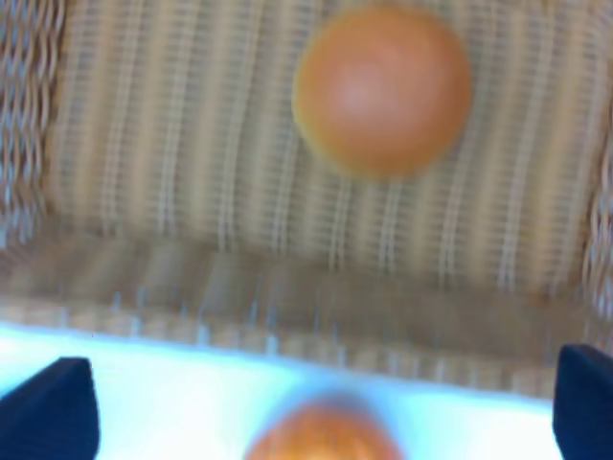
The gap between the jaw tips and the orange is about 12.0 cm.
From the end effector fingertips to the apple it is 12.2 cm.
